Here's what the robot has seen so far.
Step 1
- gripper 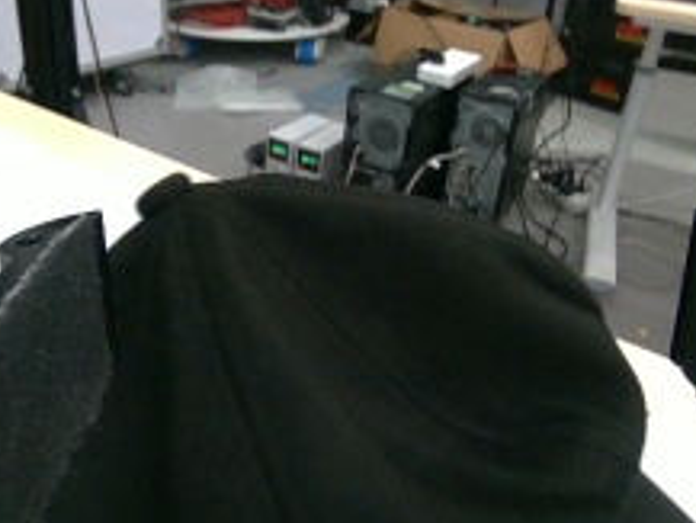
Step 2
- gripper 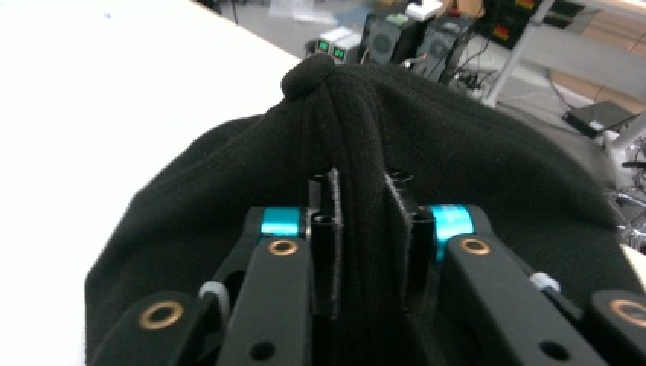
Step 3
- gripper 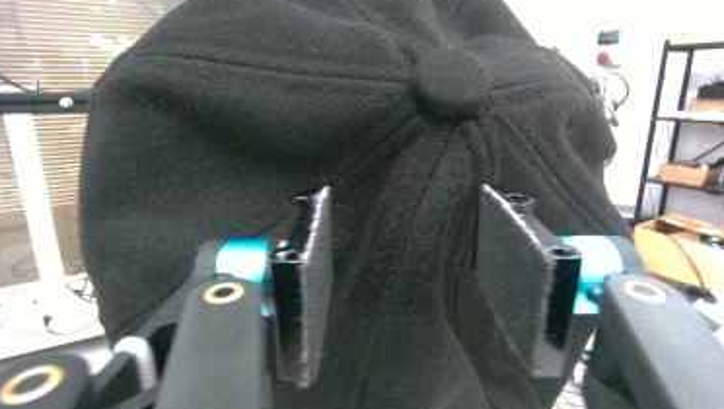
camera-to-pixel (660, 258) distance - 2.19 m
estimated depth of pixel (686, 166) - 2.56 m
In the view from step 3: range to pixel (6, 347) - 1.54 m
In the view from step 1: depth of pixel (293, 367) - 0.17 m
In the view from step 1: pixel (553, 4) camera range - 2.79 m
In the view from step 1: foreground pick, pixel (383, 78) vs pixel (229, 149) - pixel (383, 78)
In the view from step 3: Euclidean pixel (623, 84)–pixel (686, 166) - 0.69 m
